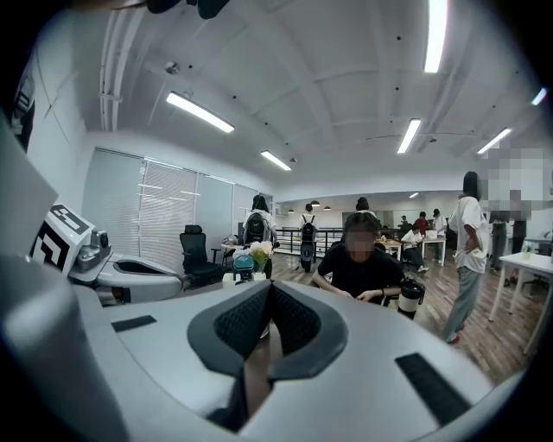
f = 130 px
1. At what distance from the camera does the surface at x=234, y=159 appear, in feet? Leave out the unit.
11.8
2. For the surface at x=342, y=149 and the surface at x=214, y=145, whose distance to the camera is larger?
surface at x=342, y=149
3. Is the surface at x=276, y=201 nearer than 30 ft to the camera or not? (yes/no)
yes
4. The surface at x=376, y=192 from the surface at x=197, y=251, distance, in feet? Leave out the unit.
16.4
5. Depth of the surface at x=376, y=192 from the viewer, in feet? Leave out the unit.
11.3
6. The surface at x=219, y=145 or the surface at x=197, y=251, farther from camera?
surface at x=219, y=145
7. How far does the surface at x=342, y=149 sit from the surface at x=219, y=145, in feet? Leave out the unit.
12.5
